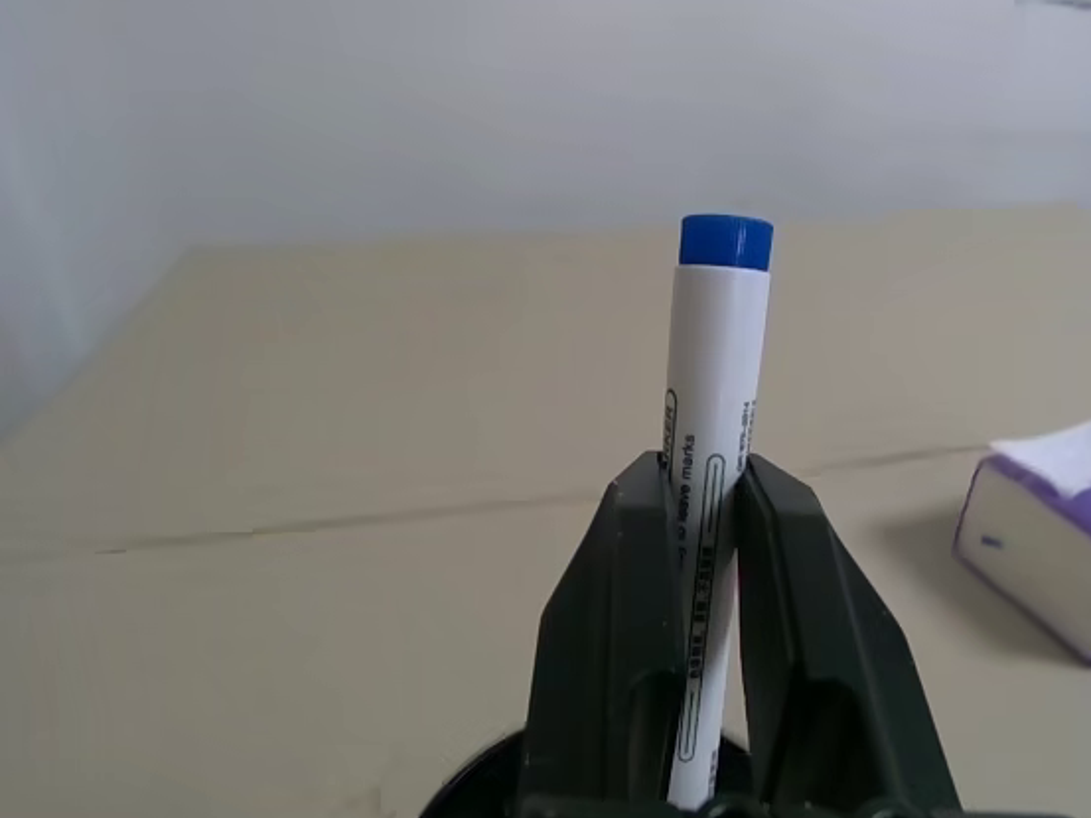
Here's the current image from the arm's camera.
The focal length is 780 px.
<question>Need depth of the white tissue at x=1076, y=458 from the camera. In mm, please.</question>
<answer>365mm</answer>
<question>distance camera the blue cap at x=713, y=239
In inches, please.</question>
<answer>4.6in</answer>
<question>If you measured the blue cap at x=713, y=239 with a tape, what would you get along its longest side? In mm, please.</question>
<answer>14mm</answer>
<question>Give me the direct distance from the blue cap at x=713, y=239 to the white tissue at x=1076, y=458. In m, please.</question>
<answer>0.320m</answer>
